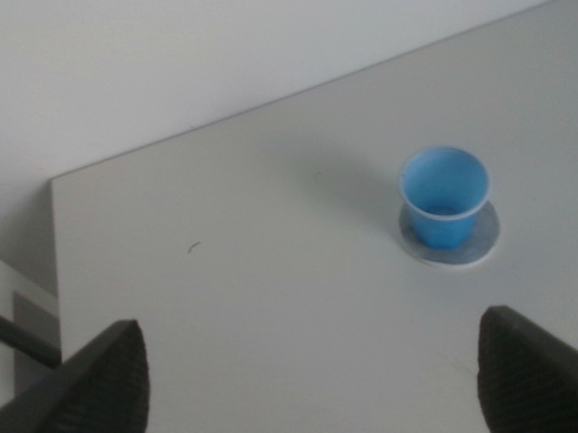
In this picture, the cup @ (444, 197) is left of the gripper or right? Right, no doubt.
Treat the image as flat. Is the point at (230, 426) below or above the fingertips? In the image, the point at (230, 426) is below the fingertips.
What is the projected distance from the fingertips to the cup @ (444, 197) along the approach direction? Still 0.364 m.
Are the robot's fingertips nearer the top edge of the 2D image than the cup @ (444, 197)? No.
